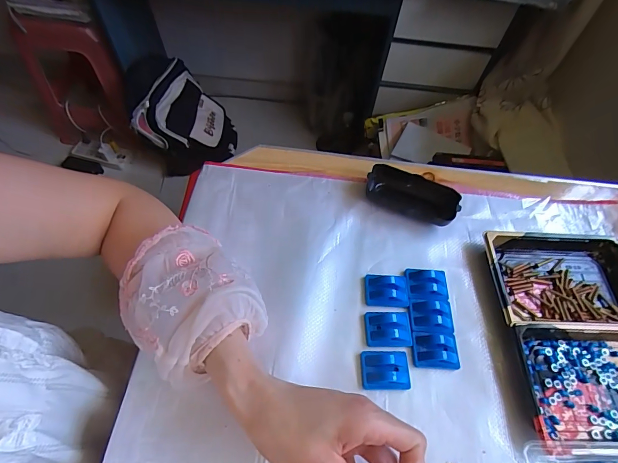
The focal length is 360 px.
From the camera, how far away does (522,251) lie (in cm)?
42.4

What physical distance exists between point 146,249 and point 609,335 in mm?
460

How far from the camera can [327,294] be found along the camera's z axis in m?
0.376

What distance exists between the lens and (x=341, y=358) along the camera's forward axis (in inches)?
13.63

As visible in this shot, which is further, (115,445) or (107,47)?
(107,47)

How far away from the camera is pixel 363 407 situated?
0.817ft

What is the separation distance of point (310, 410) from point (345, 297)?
146mm

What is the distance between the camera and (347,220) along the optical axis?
432mm

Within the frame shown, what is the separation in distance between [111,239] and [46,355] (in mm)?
108

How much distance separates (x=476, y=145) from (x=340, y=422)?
3.565 ft

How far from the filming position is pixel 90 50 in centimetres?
119.6

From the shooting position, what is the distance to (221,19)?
1.162 meters

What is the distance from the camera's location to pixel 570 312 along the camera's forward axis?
0.382 m

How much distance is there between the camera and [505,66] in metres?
1.072

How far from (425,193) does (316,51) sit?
1.138m

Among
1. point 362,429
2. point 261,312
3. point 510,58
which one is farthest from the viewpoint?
point 510,58

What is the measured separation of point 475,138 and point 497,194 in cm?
74.1

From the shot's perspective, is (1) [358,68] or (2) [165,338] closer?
(2) [165,338]

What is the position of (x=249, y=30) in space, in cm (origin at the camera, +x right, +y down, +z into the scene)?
(-20.4, -69.4, 123.0)

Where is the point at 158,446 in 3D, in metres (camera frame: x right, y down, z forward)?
(-0.125, 0.179, 0.298)

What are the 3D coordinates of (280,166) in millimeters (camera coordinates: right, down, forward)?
(-37, -85, 468)

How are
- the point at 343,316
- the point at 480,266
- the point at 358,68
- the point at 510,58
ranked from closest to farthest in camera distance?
the point at 343,316 < the point at 480,266 < the point at 510,58 < the point at 358,68
